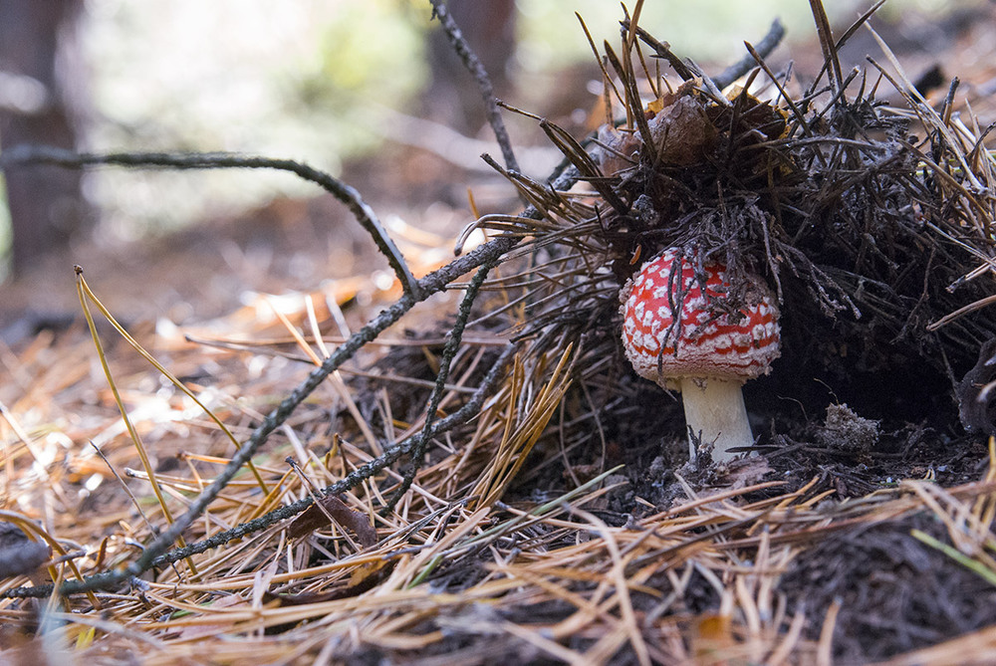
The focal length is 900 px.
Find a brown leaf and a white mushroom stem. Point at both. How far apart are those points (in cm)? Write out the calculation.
Brown leaf: at (338, 516), depth: about 40.1 cm
White mushroom stem: at (715, 415), depth: about 41.6 cm
Offset in the image plane: about 17.6 cm
Depth offset = 41.6 - 40.1 = 1.5 cm
Distance = sqrt(offset in the image plane^2 + depth offset^2) = sqrt(17.6^2 + 1.5^2) = 17.7 cm
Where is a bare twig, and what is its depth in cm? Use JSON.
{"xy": [439, 383], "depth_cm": 38.5}
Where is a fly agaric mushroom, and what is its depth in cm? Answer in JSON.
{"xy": [699, 344], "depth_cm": 38.2}
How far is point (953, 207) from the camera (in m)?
0.399
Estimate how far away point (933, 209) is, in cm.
39.3
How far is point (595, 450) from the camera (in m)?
0.468
